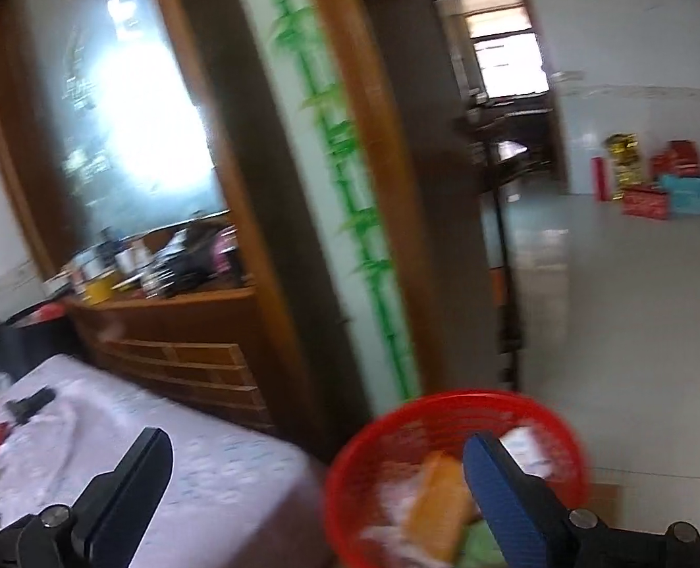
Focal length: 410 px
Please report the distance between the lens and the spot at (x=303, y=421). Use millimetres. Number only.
753
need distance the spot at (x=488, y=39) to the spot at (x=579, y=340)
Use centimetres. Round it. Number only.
352
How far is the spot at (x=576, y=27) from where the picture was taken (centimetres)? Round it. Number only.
266
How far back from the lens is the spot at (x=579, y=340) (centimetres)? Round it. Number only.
163
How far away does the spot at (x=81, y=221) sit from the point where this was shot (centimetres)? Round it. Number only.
122
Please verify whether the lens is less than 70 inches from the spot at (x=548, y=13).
No.
